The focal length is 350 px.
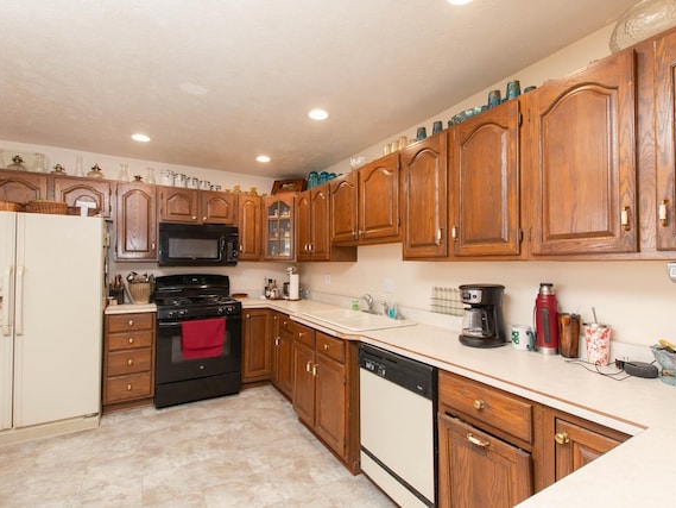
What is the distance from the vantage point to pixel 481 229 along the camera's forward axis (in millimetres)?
1788

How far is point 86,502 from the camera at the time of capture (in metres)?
1.95

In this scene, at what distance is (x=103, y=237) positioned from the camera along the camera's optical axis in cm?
308

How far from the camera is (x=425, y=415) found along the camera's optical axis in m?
1.66

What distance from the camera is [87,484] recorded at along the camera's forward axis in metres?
2.11

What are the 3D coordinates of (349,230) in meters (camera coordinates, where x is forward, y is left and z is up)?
(2.88, -0.10, 0.20)

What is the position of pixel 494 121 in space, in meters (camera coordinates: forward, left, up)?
(1.72, -0.78, 0.65)

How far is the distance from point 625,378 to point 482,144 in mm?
1195

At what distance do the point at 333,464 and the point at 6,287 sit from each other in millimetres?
2680

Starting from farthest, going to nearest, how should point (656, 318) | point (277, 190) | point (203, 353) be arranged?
1. point (277, 190)
2. point (203, 353)
3. point (656, 318)

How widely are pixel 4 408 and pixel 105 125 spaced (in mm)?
2265

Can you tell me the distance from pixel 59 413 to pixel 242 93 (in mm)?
2823

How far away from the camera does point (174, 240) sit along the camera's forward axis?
3.60 m

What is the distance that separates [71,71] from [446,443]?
2.83 meters

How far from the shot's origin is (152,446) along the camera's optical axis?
255 cm

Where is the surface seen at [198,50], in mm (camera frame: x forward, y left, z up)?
(1819, 727, 1062)

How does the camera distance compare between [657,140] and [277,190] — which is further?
[277,190]

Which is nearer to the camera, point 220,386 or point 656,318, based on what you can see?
point 656,318

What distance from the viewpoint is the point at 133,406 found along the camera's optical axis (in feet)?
10.6

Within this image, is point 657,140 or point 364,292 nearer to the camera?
point 657,140

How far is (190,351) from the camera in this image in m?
3.29

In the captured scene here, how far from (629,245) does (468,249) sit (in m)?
0.71

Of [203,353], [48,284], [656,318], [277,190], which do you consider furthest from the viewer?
[277,190]
